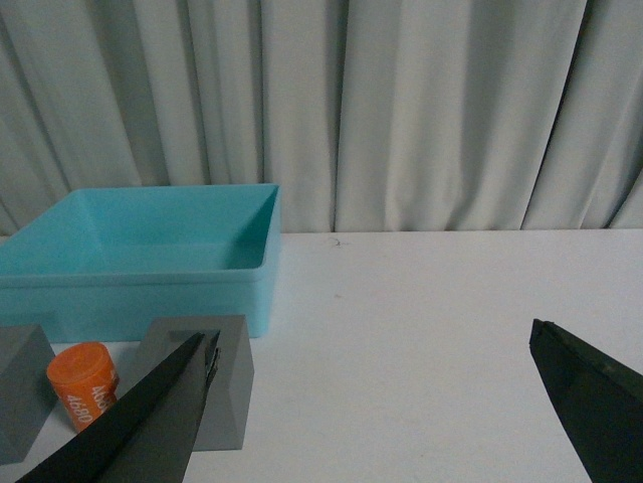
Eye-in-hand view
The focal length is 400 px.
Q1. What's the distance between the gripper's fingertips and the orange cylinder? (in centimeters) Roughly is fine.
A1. 32

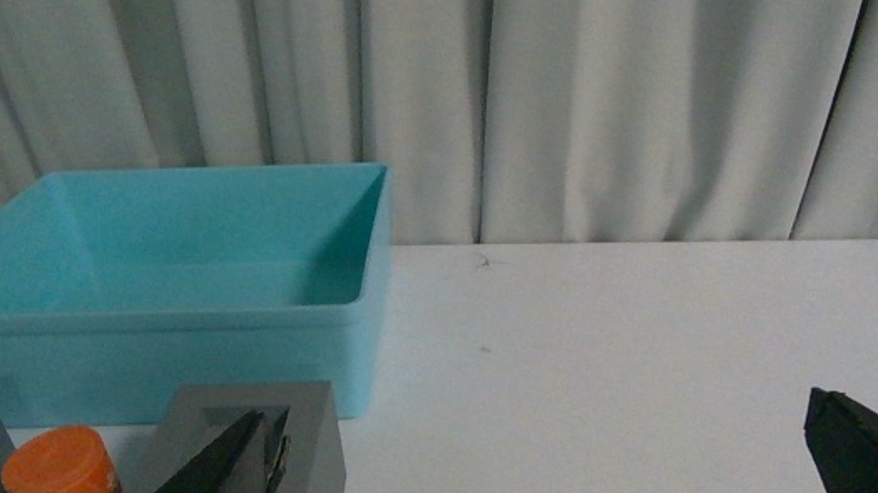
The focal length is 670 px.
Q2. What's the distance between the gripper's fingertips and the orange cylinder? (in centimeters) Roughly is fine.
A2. 32

